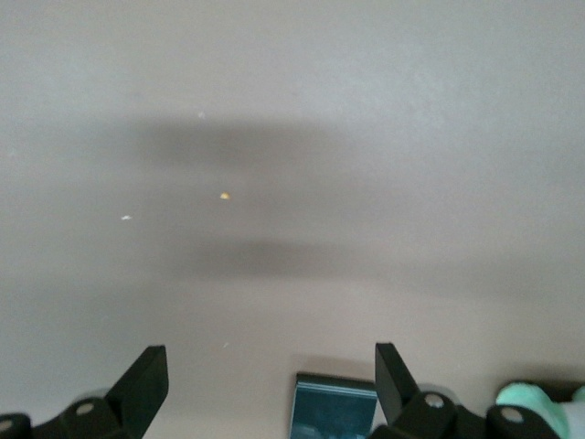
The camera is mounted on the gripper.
The distance between the lens and the spot at (549, 80) is 23.8 centimetres.
Between the spot at (388, 382) and the spot at (489, 335), the one closer to the camera is the spot at (388, 382).
The image puts the spot at (188, 279) at a depth of 29.5 centimetres.
The spot at (75, 424) lies at a distance from the spot at (82, 358) of about 27.4 centimetres.
Seen from the camera, the spot at (82, 358) lies at a depth of 32.3 centimetres.
The distance between the lens and the spot at (422, 170) is 26.0 centimetres.
The camera is separated from the spot at (75, 424) by 9.6 centimetres.
